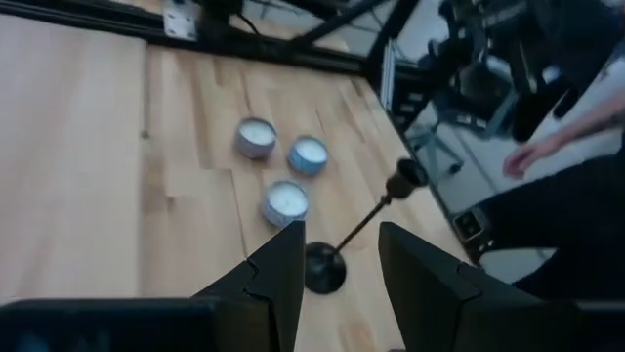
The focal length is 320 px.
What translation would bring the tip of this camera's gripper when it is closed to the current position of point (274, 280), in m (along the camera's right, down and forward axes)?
(-0.018, 0.002, -0.044)

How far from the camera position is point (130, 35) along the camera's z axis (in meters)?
0.54

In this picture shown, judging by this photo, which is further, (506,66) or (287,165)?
(506,66)

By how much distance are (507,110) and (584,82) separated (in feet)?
1.00

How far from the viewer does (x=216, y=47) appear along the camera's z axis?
0.60m

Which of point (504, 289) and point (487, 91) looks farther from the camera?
point (487, 91)

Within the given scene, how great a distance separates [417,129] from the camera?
2.06m

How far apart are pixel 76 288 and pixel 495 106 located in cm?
181.0

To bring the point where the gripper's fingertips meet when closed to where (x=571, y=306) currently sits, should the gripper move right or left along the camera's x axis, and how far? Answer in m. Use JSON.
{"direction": "right", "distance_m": 0.020}

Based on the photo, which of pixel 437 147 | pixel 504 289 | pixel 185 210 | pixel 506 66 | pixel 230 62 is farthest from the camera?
pixel 437 147

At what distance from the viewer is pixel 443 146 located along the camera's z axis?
206.2 cm

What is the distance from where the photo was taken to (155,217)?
14.78 inches

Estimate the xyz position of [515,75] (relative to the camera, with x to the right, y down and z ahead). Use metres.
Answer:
(0.926, -0.478, 1.450)

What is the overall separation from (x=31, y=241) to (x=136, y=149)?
0.09m

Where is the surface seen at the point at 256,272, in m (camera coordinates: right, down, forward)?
(-0.013, 0.020, 0.068)

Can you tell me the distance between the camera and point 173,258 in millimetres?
355

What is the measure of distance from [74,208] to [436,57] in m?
0.88

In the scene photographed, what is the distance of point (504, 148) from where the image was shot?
2557mm

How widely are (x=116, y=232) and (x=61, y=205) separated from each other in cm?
3.9

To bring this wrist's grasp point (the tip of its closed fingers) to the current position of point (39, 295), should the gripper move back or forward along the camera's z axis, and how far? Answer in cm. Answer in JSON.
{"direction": "forward", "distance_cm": 6.5}

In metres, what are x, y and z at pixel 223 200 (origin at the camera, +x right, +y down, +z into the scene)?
(-0.123, 0.029, 0.422)

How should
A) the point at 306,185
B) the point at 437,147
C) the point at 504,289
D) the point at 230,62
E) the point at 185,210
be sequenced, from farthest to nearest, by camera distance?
the point at 437,147 > the point at 230,62 > the point at 306,185 > the point at 185,210 > the point at 504,289

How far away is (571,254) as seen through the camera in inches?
31.50

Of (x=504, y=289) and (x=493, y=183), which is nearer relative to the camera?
(x=504, y=289)

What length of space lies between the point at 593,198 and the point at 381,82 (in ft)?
1.86

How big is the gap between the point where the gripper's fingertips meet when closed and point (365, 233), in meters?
0.38

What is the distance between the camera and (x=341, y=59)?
0.74 metres
